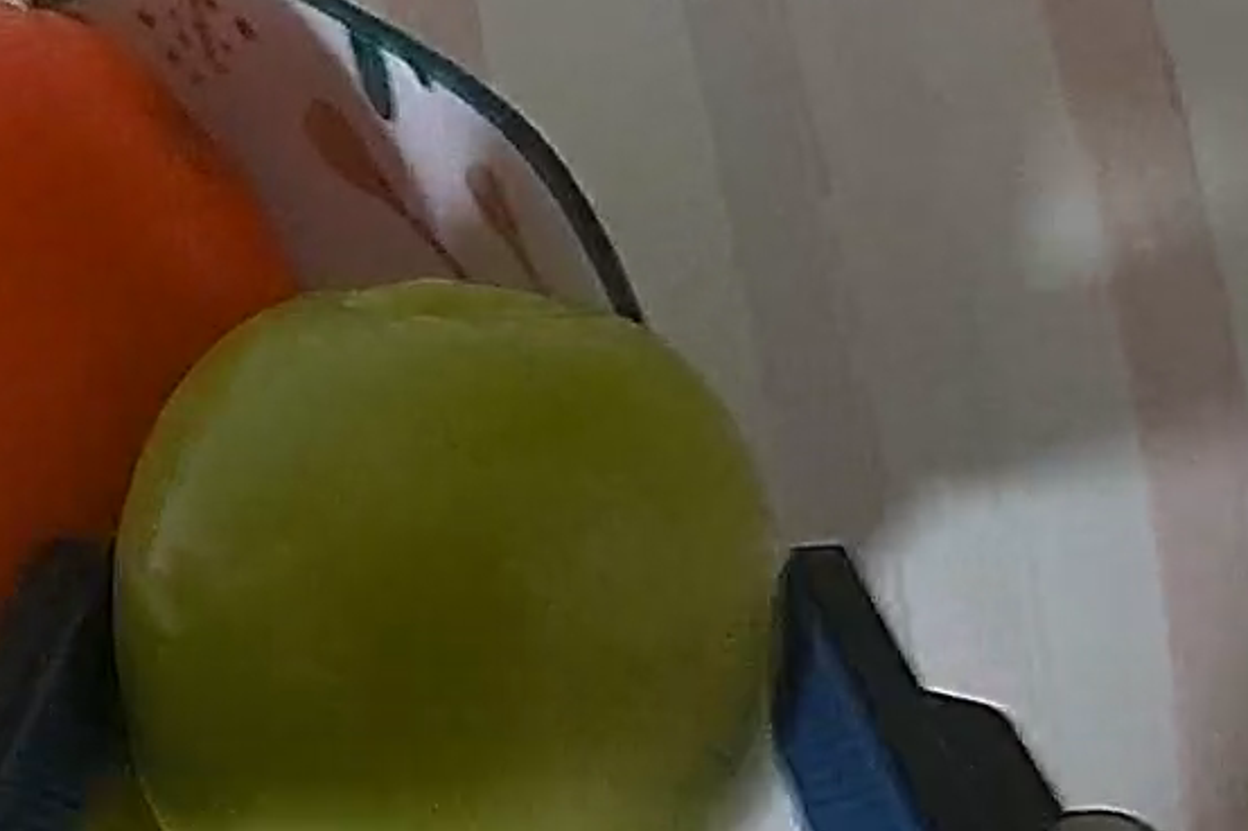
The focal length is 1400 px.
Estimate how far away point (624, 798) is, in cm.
9.2
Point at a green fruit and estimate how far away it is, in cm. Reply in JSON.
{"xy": [441, 540], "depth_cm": 9.2}
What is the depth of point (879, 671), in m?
0.090
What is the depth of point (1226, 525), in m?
0.126
